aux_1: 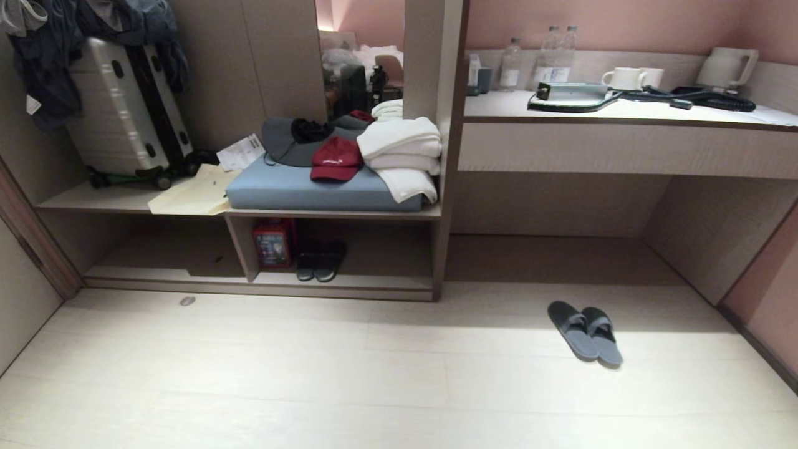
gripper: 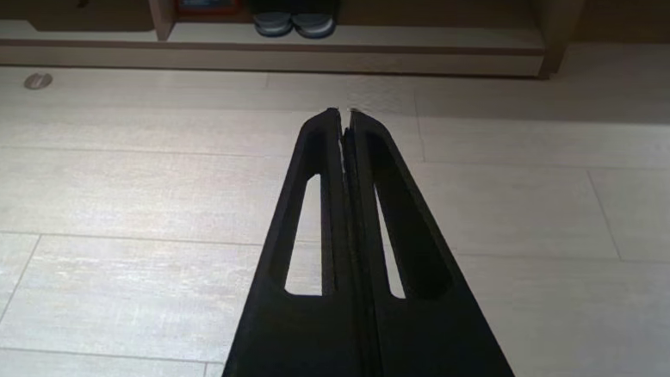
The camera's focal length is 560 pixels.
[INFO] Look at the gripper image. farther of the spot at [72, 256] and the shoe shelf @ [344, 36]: The shoe shelf @ [344, 36].
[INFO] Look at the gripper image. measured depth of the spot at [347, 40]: 116 cm.
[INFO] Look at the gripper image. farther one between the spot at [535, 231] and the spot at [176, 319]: The spot at [535, 231].
